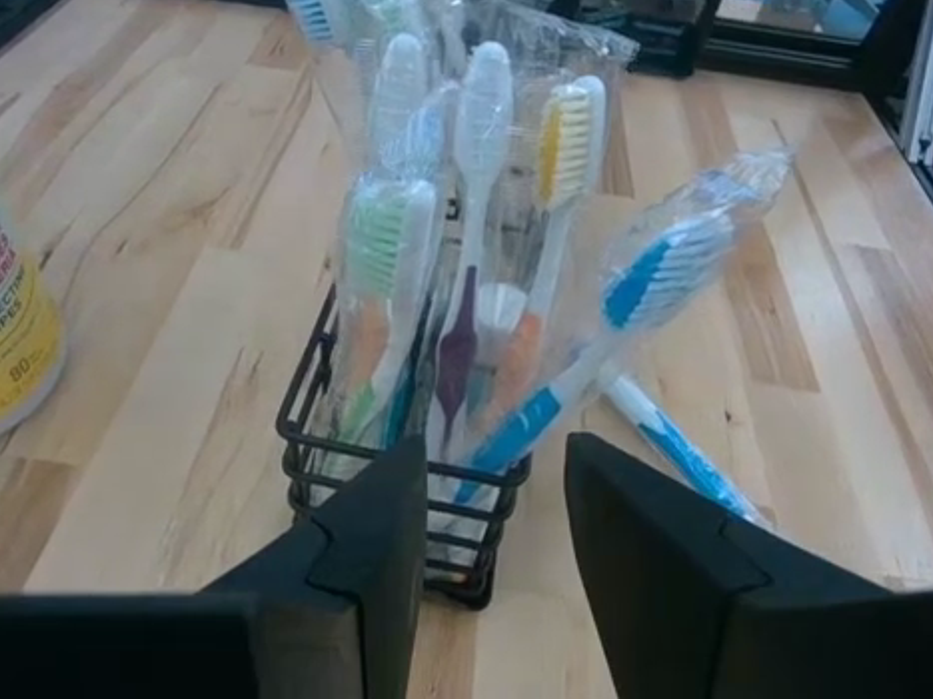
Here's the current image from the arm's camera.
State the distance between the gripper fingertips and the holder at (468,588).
~15.8 centimeters
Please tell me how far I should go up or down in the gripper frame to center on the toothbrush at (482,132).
5.0 centimeters up
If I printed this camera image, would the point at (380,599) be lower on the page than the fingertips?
yes
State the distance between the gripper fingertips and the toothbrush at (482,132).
~8.2 centimeters
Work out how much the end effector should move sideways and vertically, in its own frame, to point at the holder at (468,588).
0.1 centimeters left and 11.8 centimeters down
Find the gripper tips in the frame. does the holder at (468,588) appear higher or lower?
lower
